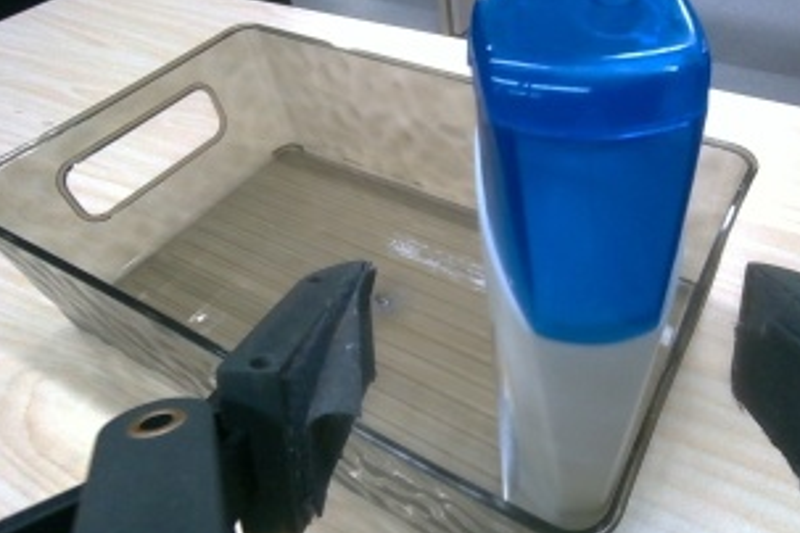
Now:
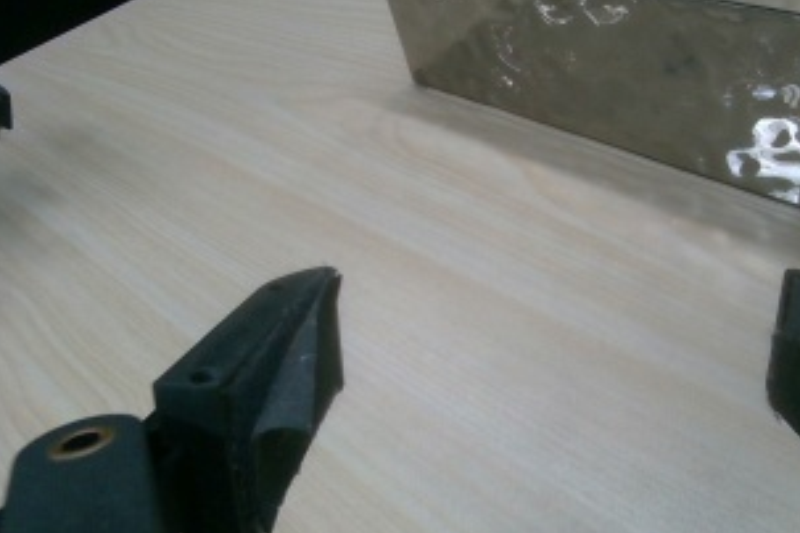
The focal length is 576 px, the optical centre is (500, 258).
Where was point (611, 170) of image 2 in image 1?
hidden
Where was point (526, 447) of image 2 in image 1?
out of view
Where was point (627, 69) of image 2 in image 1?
hidden
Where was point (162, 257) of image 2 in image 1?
out of view
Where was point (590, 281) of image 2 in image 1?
out of view
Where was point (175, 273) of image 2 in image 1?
out of view
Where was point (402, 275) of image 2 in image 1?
out of view
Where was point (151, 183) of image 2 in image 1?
out of view
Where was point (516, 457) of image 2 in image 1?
out of view
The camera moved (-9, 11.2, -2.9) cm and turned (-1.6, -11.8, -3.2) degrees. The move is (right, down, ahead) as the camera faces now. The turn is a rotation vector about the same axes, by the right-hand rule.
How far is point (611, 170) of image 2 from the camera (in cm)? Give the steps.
In image 1: hidden, so can't triangulate
Depth by eye: about 25.4 cm
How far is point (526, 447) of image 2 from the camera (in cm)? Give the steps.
In image 1: out of view, so can't triangulate
Depth by eye: about 17.6 cm
